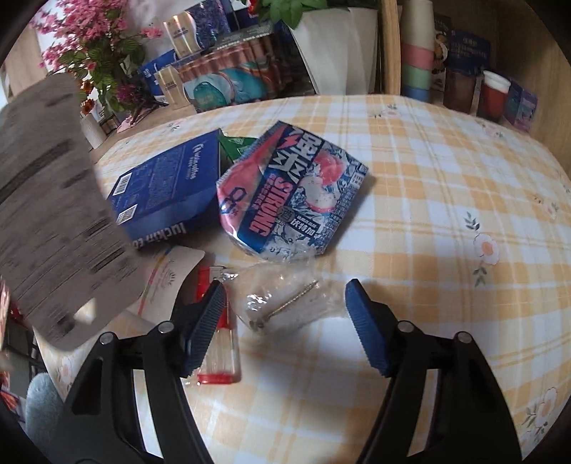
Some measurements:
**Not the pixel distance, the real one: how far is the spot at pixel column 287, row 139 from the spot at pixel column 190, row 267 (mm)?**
It comes to 124 mm.

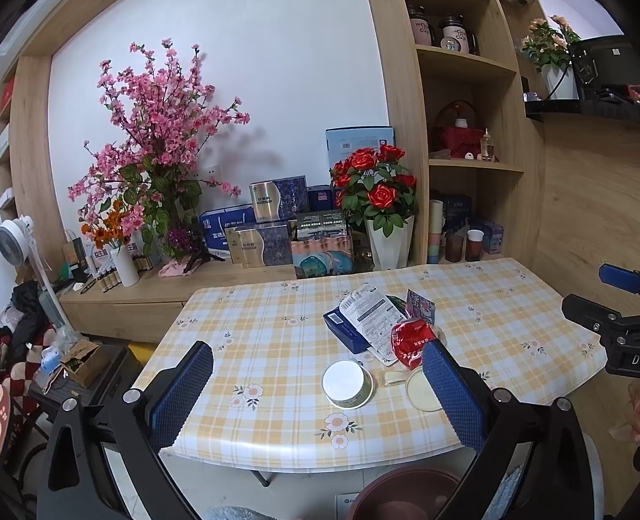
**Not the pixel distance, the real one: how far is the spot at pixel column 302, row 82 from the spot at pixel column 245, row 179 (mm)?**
It comes to 501 mm.

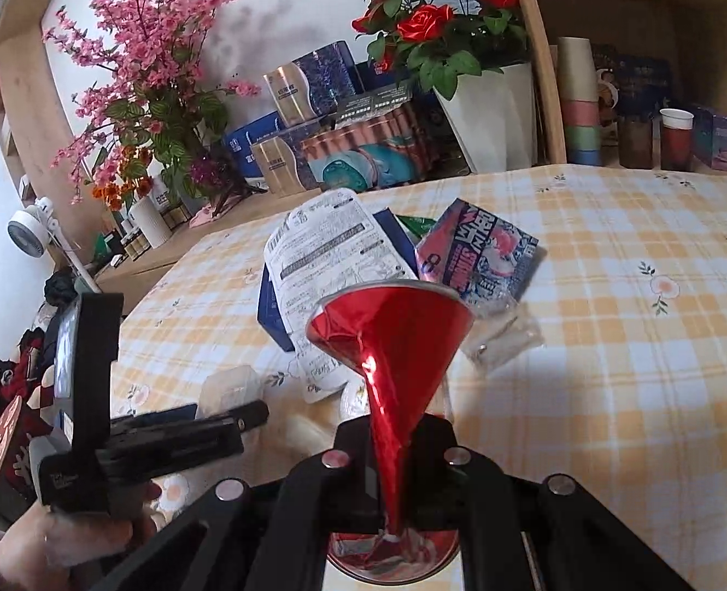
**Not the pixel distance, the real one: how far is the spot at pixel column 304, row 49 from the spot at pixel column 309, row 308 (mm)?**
It comes to 856 mm.

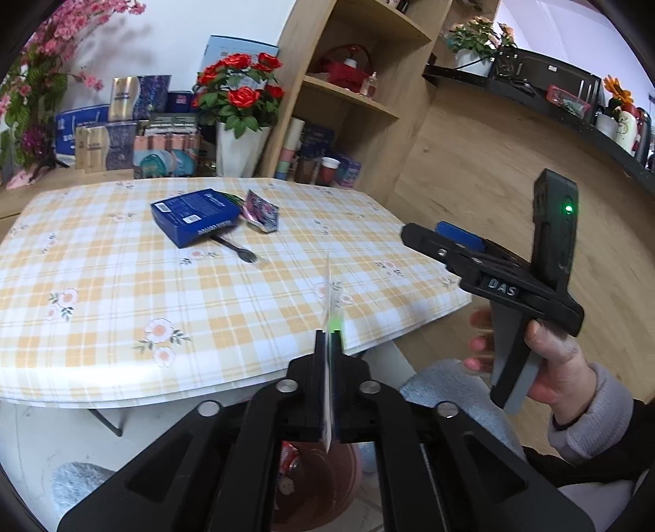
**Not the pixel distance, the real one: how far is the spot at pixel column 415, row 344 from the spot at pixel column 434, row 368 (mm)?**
It comes to 607 mm.

